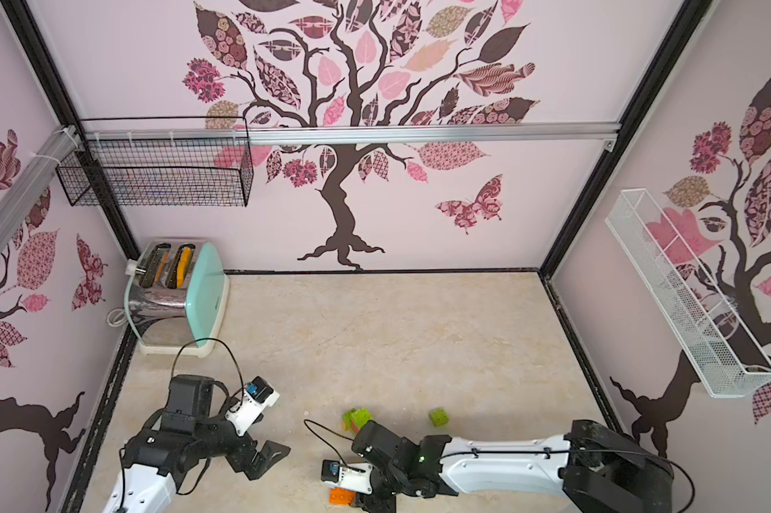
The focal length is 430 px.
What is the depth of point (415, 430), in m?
0.928
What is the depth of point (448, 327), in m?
1.112
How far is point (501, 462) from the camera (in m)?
0.533
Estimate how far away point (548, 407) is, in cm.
97.2
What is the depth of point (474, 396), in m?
1.010
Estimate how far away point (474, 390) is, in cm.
101.1
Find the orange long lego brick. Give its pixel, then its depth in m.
(338, 496), 0.832 m
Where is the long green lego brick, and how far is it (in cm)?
(355, 420), 82.0 cm
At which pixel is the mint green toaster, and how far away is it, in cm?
(177, 293), 95.1 cm
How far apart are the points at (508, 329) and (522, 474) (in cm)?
67.2
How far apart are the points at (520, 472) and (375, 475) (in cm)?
28.8
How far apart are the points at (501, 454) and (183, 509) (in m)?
0.617
